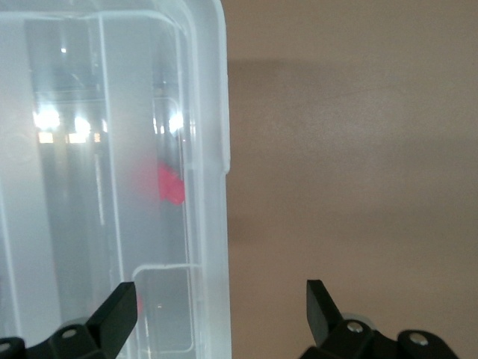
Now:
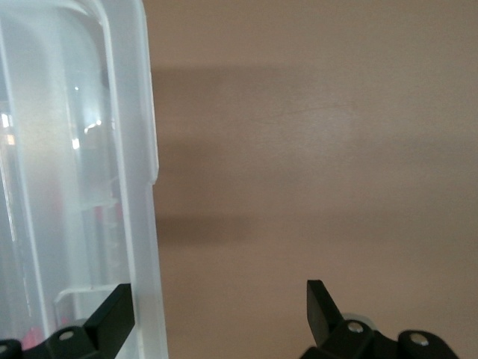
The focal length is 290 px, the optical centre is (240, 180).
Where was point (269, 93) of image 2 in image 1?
[325, 75]
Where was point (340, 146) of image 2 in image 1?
[394, 126]
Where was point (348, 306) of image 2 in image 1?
[401, 284]
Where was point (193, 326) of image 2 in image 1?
[250, 302]
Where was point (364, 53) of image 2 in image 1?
[419, 33]
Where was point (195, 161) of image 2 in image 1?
[254, 142]
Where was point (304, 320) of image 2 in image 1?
[357, 297]
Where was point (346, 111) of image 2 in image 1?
[400, 91]
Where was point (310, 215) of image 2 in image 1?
[364, 193]
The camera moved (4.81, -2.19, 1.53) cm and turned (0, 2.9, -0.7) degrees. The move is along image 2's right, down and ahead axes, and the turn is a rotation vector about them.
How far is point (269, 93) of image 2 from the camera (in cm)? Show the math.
In image 1: (325, 75)
Lens distortion: small
Corrected for the turn = (325, 75) rotated by (0, -2.9, 0.7) degrees = (311, 77)
Parallax in x = 311 − 269 = 42 px
Pixels from centre = 311 − 240 = 71 px
Depth = (focal length × move right − pixels from centre × move ahead) / parallax = (290 × 4.81 − 71 × 1.53) / 42 = (1394.9 − 108.63) / 42 = 1286.27 / 42 = 30.6 cm
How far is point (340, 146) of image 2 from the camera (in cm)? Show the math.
In image 1: (394, 126)
Lens distortion: small
Corrected for the turn = (394, 126) rotated by (0, -2.9, 0.7) degrees = (376, 129)
Parallax in x = 376 − 340 = 36 px
Pixels from centre = 376 − 240 = 136 px
Depth = (focal length × move right − pixels from centre × move ahead) / parallax = (290 × 4.81 − 136 × 1.53) / 36 = (1394.9 − 208.08) / 36 = 1186.82 / 36 = 33.0 cm
